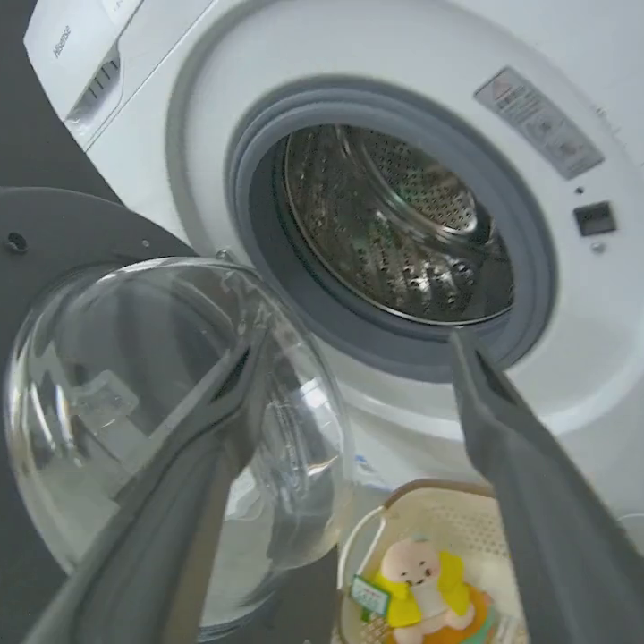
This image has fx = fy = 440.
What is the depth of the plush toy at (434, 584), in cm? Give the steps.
Actual size ≈ 9.3 cm
Edge pixels: (390, 598), (462, 576)
Size in the image = √((462 − 390)² + (598 − 576)²) = 75 px
Depth = focal length × actual size ÷ size in the image = 440 × 9.3 ÷ 75 = 54.6 cm
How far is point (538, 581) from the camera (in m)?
0.06
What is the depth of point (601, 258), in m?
0.29
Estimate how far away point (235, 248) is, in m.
0.52
